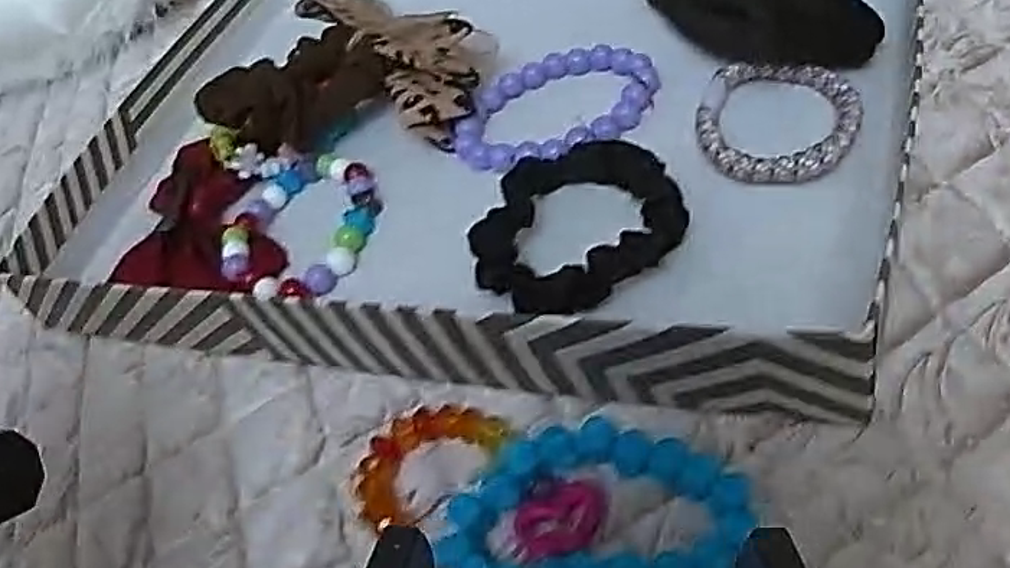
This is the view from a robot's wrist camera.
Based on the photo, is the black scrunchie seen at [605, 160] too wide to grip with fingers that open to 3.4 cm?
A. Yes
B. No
A.
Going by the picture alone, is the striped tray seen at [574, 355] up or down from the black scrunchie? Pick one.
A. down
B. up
A.
